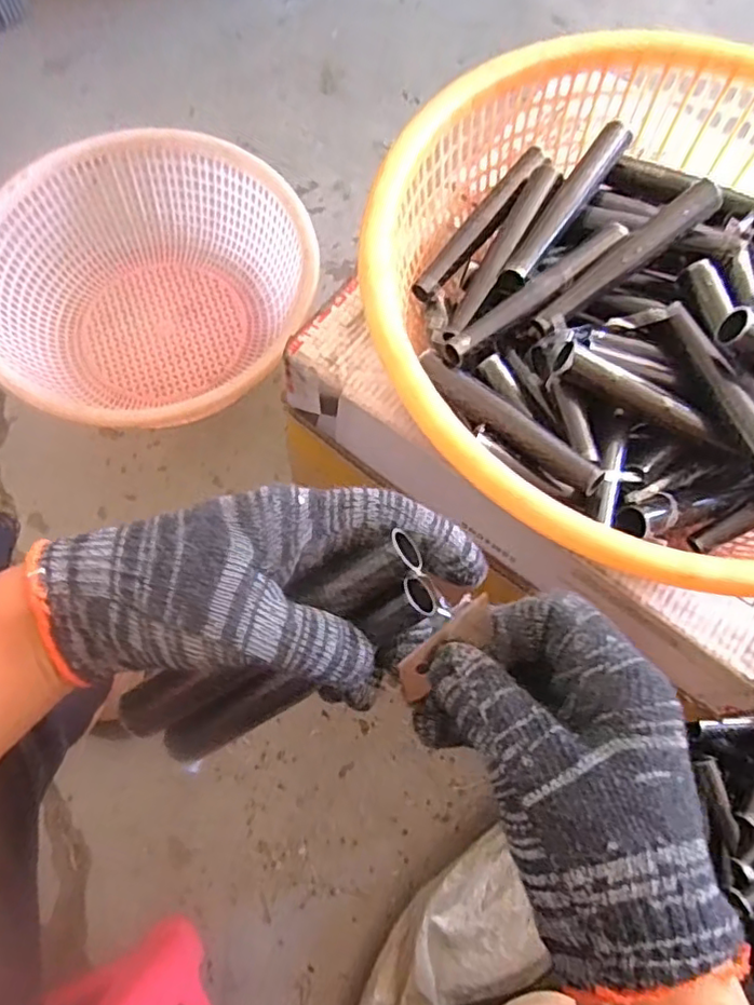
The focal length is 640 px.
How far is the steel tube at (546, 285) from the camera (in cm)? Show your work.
Opposite edges: (446, 360), (625, 227)
Actual size ≈ 15.4 cm
Size in pixels = √((625 - 446)² + (360 - 227)²) = 223 px
Distance from the camera = focal length · actual size / size in pixels = 640 · 15.4 / 223 = 44.2 cm
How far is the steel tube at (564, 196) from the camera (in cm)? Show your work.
Opposite edges: (624, 126), (513, 274)
Actual size ≈ 13.3 cm
Size in pixels = √((624 - 513)² + (274 - 126)²) = 185 px
Distance from the camera = focal length · actual size / size in pixels = 640 · 13.3 / 185 = 46.0 cm
